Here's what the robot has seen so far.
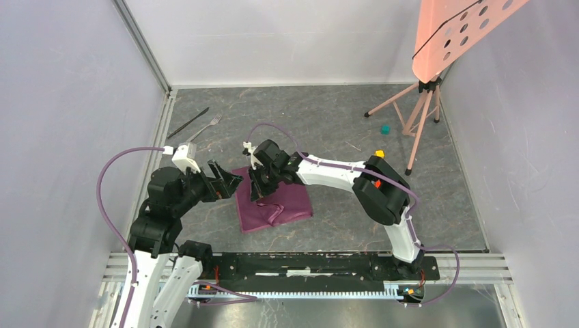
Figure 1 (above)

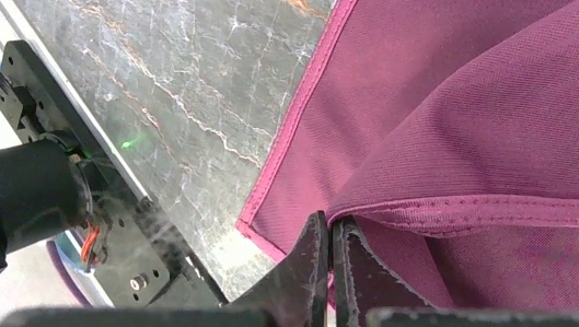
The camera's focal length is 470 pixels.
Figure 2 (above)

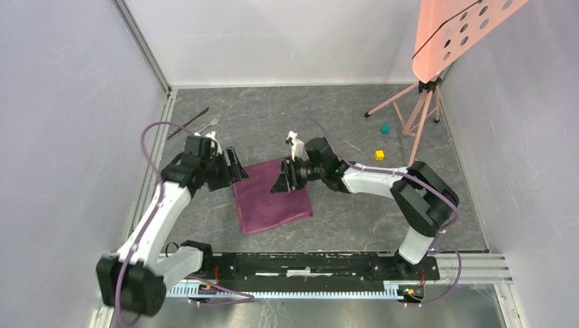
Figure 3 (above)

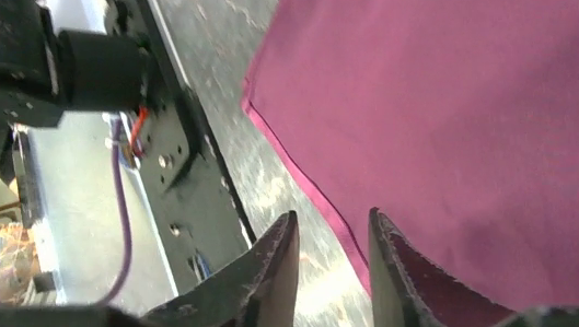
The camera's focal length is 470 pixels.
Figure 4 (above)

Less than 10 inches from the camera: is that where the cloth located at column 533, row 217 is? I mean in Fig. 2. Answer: Yes.
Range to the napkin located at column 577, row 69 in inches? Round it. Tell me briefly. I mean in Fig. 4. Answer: The depth is 6 inches.
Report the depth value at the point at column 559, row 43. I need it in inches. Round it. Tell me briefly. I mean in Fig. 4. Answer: I'd estimate 6 inches.
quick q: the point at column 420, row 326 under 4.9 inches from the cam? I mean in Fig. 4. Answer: Yes.
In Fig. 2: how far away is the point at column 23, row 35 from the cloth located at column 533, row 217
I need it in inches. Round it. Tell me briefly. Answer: It comes to 14 inches.
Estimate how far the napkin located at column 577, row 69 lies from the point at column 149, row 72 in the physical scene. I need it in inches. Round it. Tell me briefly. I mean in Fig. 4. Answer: My estimate is 12 inches.
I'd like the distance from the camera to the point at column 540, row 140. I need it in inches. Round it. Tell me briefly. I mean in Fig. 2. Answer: 5 inches.
